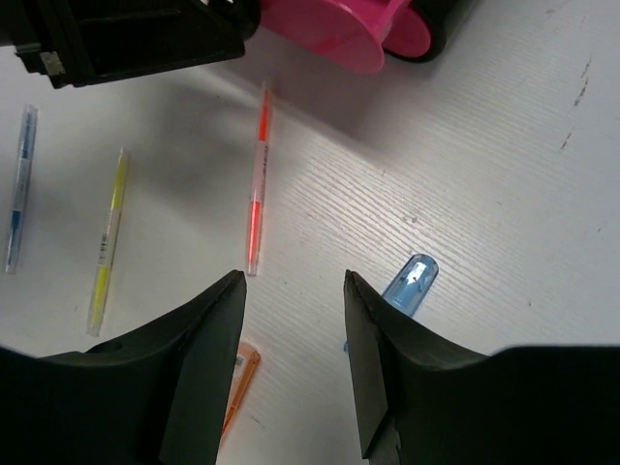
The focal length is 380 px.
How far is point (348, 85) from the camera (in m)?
0.293
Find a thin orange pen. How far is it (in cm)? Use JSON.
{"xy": [257, 196], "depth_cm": 28.5}
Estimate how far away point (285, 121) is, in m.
0.298
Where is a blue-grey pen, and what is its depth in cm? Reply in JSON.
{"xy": [29, 120], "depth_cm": 34.5}
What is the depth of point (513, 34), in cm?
27.6
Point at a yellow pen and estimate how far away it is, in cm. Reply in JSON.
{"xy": [110, 232], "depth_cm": 30.5}
